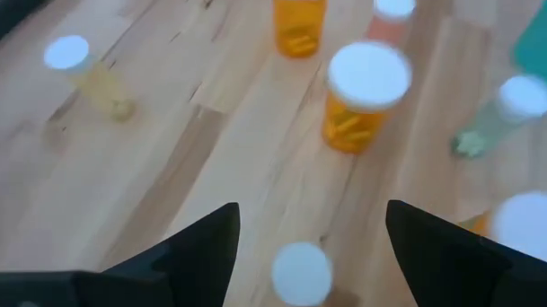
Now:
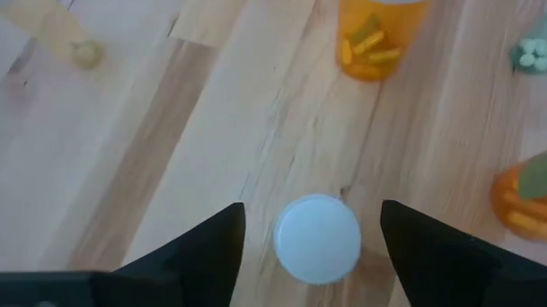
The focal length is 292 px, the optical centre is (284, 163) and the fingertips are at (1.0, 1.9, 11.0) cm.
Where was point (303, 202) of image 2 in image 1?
[290, 247]
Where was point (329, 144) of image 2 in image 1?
[312, 201]
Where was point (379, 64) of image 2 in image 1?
[354, 141]
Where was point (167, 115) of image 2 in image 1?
[183, 166]
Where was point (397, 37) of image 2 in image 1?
[369, 122]
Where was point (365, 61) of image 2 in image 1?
[344, 137]
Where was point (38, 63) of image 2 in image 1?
[77, 113]
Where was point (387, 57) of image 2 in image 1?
[361, 136]
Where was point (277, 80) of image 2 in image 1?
[274, 145]
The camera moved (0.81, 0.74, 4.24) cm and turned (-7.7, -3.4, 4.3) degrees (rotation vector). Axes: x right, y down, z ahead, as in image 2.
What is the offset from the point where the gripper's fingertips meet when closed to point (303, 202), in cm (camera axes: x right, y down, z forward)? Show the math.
Match in image 1: (290, 247)
Lens distortion: small
With the camera's turn undone = (290, 247) rotated by (7.7, 3.4, -4.3) degrees = (312, 205)
Disparity in x = 312 - 303 = 9 px, too small to triangulate
Depth by eye ≈ 9.2 cm
Right of the camera = (x - centre x) * depth / focal length = (303 - 284) * 9.2 / 292 = 0.6 cm
Down from the camera = (y - centre y) * depth / focal length = (202 - 163) * 9.2 / 292 = 1.2 cm
Offset = (right, down, depth) - fingertips = (0.6, 1.2, 9.2) - (1.0, 1.9, 11.0) = (-0.4, -0.7, -1.8) cm
Between the fingers? maybe
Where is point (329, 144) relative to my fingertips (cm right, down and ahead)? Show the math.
Match in image 1: (312, 201)
Lens distortion: small
With the camera's turn undone = (312, 201) rotated by (7.7, 3.4, -4.3) degrees = (331, 159)
Disparity in y = 159 - 144 = 15 px
Pixels from centre = 159 - 163 = -4 px
Depth = (focal length * move down - pixels from centre * move ahead) / disparity = (292 * 0.74 - (-4) * 4.24) / 15 = (216.08 - (-16.96)) / 15 = 233.04 / 15 = 15.5 cm
Right of the camera = (x - centre x) * depth / focal length = (329 - 284) * 15.5 / 292 = 2.4 cm
Down from the camera = (y - centre y) * depth / focal length = (144 - 163) * 15.5 / 292 = -1.0 cm
Offset = (right, down, depth) - fingertips = (2.4, -1.0, 15.5) - (1.0, 1.9, 11.0) = (1.4, -2.9, 4.5) cm
Between the fingers? no
